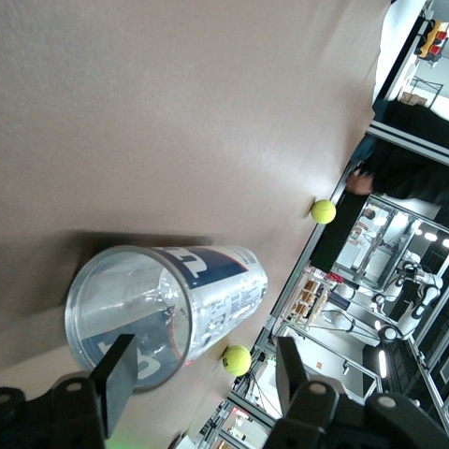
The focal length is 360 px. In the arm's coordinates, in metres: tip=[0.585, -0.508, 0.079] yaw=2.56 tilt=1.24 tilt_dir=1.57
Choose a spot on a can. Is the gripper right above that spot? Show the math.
Can: pixel (198, 290)
Where the gripper would land: (84, 285)
Offset right in the image ≈ 0.030 m
Offset up in the image ≈ -0.002 m
Image right, in the arm's axes = (cos(yaw), sin(yaw)) = (cos(2.56), sin(2.56)) = (-0.836, 0.549)
Image up, in the arm's axes = (-sin(yaw), cos(yaw)) = (-0.549, -0.836)
Move = offset right × image right + offset up × image up = 0.030 × (-0.836, 0.549) + (-0.002) × (-0.549, -0.836) = (-0.024, 0.018) m
Goal = tip + move = (0.585, -0.508) + (-0.024, 0.018) = (0.561, -0.490) m
Length of the move = √((-0.024)² + 0.018²) = 0.030 m
Lined up (within 0.02 m)? 0.030 ≥ 0.02, so no
